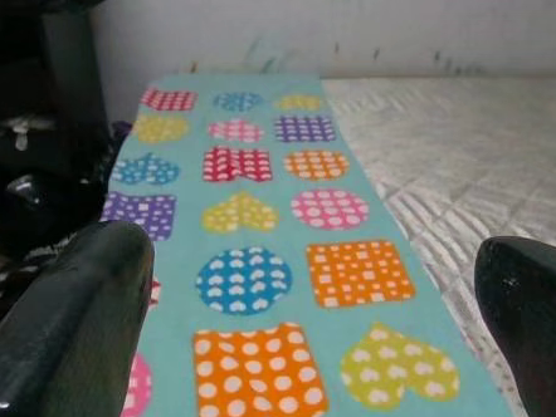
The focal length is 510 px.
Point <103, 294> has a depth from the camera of 7.4 cm.
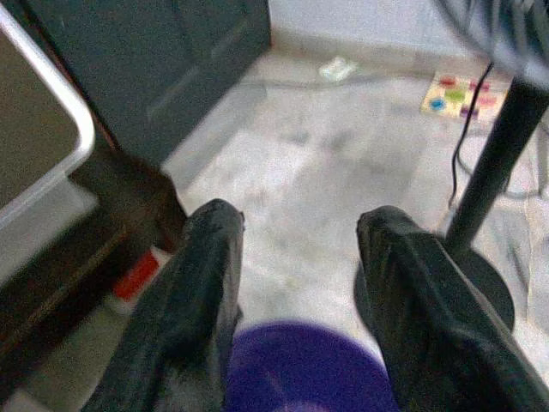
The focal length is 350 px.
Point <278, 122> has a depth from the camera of 105.4 cm.
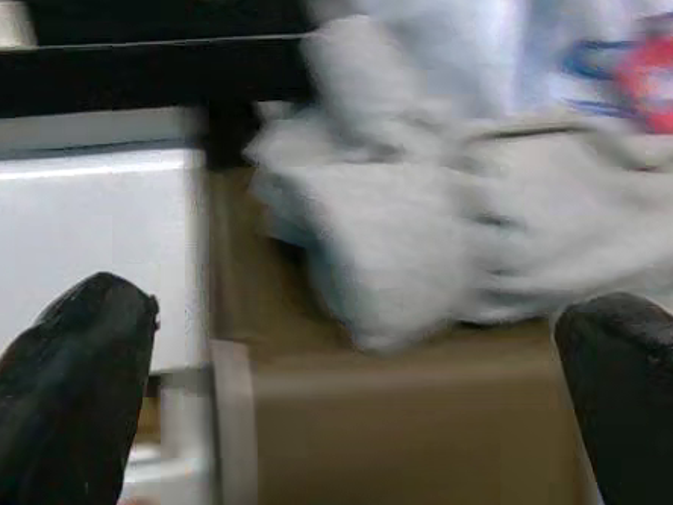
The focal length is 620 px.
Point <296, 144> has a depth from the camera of 30.4 cm.
